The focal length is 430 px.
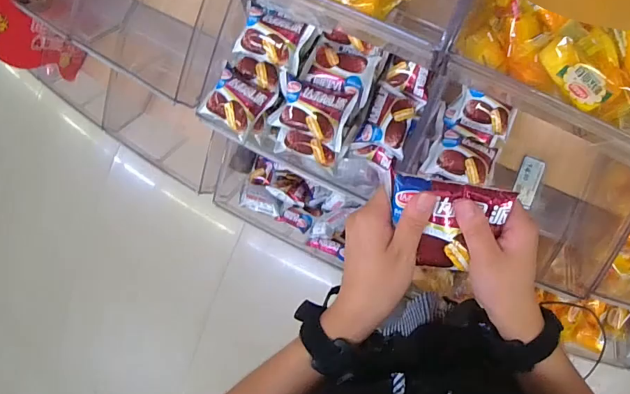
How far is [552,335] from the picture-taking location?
0.939 feet

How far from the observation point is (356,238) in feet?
1.02

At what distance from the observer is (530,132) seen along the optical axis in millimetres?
607

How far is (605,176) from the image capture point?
0.57m

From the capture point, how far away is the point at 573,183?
595mm

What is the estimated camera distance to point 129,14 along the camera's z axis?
76.7 cm

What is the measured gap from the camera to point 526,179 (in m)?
0.61

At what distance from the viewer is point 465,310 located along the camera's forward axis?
0.35m
